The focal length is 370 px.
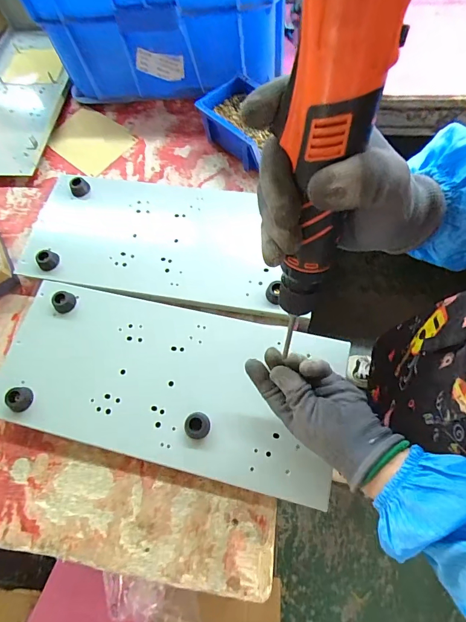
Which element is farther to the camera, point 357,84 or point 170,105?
point 170,105

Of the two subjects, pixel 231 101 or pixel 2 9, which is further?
pixel 2 9

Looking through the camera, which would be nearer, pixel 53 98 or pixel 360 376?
pixel 53 98

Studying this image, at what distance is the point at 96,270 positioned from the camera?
1.808ft

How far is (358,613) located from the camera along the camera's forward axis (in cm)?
101.3

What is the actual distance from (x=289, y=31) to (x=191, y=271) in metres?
0.60

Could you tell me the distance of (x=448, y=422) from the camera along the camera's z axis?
1.443 feet

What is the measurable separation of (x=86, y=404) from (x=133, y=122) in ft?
1.70

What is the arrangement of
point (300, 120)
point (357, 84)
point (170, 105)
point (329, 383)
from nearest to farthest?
point (357, 84), point (300, 120), point (329, 383), point (170, 105)

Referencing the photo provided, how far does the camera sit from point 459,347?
463 mm

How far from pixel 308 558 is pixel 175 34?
129.7 centimetres

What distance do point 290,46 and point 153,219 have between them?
52.5 cm

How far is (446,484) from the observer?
0.29m

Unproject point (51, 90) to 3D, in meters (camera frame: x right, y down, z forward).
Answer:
(-0.351, -0.426, 0.721)

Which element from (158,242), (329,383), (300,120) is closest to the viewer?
(300,120)

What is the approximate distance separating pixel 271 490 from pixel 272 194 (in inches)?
13.34

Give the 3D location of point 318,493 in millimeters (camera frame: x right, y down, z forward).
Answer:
(96, 205, 418)

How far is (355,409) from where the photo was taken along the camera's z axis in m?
0.36

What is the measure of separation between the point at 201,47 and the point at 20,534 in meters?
0.74

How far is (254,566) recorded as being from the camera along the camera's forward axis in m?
0.41

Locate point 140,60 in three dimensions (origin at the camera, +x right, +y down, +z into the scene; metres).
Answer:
(-0.157, -0.424, 0.632)

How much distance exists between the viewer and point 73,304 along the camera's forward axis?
0.53 meters

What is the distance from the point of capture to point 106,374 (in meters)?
0.49
